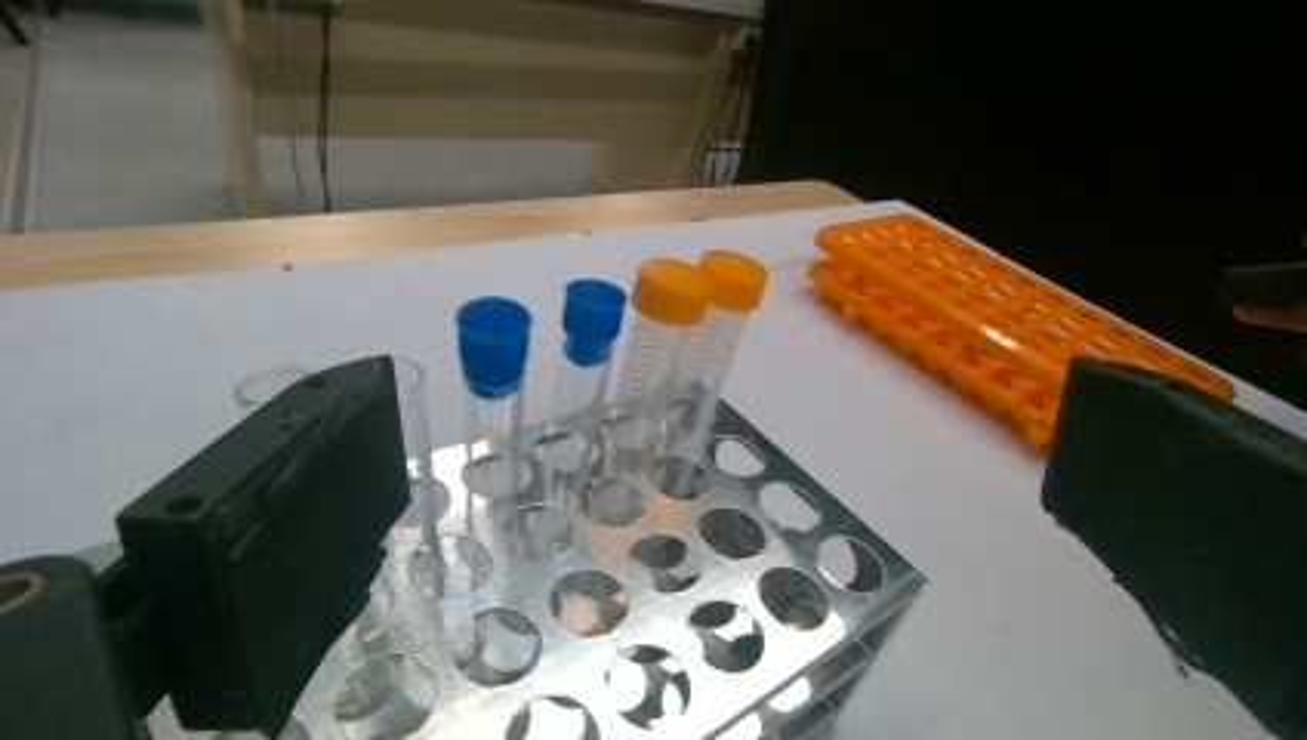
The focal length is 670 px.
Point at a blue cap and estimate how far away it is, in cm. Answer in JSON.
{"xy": [491, 319], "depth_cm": 15.0}
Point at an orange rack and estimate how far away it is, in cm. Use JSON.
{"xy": [981, 322], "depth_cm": 39.4}
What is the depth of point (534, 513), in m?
0.172
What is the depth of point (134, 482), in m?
0.238
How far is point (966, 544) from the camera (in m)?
0.308
